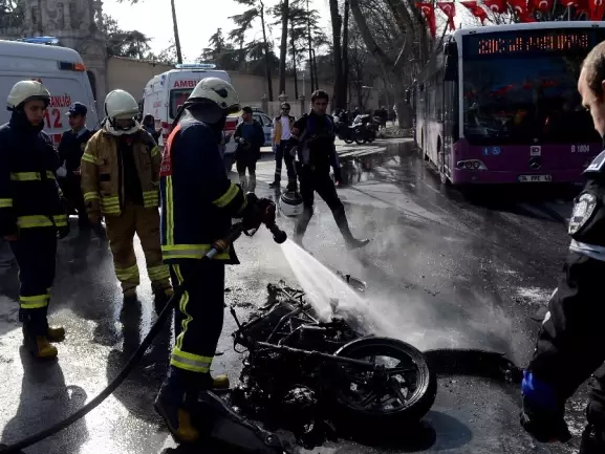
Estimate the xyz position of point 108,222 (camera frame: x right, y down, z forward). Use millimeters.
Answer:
(-1864, -40, 6471)

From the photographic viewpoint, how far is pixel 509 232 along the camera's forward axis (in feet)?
30.7

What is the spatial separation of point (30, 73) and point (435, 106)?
9102 millimetres

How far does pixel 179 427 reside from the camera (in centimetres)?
361

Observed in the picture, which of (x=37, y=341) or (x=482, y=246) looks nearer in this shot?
(x=37, y=341)

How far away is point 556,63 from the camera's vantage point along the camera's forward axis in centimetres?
1139

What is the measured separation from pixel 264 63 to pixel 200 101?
6157 cm

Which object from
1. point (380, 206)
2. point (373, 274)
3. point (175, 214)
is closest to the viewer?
point (175, 214)

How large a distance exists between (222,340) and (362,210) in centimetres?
674

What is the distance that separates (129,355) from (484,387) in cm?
266

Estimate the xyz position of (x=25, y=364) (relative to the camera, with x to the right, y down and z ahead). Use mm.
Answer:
(-2079, 1032, 5057)

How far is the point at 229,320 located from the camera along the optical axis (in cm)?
592

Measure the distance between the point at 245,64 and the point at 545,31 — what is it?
5807 centimetres

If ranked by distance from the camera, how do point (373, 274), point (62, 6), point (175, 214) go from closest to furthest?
point (175, 214) → point (373, 274) → point (62, 6)

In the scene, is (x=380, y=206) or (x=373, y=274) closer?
(x=373, y=274)

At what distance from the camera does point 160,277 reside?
6452 mm

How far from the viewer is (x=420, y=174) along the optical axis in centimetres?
1771

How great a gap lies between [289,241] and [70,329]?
11.2 feet

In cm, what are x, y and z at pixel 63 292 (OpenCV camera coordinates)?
(-252, 68, 710)

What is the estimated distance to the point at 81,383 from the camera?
15.4 feet

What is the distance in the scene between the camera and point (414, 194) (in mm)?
13650

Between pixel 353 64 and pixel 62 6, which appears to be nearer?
pixel 62 6

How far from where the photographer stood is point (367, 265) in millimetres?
7653
